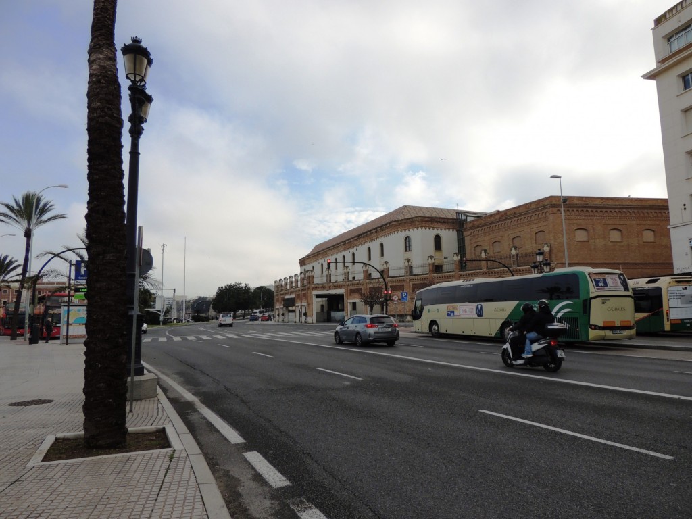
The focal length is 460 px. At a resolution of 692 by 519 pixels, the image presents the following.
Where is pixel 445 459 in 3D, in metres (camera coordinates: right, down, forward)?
(1.10, 2.23, 5.10)

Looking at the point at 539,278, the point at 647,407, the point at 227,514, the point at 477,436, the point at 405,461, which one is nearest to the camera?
the point at 227,514

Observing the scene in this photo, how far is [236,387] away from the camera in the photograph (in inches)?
410

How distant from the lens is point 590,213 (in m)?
43.1

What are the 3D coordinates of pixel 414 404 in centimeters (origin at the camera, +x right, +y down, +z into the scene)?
(120, 254, 800)

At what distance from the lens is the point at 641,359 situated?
15.0 m

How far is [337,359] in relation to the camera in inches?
614

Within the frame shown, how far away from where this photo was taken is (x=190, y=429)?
679cm

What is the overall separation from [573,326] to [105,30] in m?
18.8

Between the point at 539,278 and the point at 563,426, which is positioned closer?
the point at 563,426

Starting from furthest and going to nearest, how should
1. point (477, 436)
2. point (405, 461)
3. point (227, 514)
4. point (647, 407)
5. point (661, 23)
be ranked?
point (661, 23), point (647, 407), point (477, 436), point (405, 461), point (227, 514)

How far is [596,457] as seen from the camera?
5059mm

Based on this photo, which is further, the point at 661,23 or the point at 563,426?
the point at 661,23

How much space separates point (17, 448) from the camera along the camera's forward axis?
541cm

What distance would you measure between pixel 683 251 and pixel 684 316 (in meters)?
7.70

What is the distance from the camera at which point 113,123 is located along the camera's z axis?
18.5 feet

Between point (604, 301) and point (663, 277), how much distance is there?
27.2 ft

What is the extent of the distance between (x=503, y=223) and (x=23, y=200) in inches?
1681

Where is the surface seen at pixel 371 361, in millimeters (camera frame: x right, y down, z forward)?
(834, 3349, 15055)

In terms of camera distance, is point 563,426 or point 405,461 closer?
point 405,461

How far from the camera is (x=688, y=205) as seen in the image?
2878cm

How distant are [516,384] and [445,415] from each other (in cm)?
344

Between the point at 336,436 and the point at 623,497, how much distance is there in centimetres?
331
